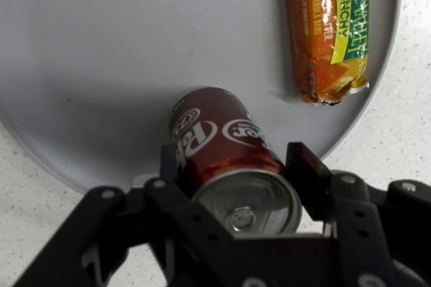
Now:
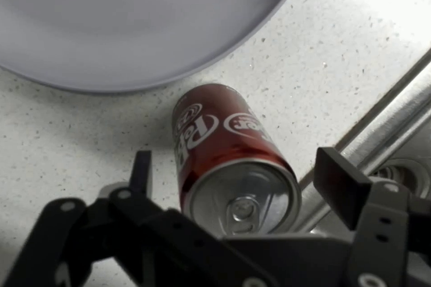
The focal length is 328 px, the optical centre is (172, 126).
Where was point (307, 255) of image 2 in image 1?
on the gripper
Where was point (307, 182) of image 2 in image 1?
hidden
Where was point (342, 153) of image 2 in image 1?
hidden
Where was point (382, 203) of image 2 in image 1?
on the gripper
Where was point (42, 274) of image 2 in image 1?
on the gripper
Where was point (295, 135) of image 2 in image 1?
hidden
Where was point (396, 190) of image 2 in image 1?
on the gripper
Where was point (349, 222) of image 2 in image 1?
on the gripper
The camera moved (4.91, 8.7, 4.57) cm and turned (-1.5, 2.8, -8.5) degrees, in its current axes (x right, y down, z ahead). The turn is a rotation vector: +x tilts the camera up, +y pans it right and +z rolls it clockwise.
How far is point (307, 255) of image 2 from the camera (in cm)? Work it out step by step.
In image 1: it moves with the camera, so can't triangulate
Depth by eye ≈ 8.7 cm
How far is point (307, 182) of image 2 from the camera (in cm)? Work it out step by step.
In image 1: hidden, so can't triangulate
Depth by eye ≈ 27.2 cm
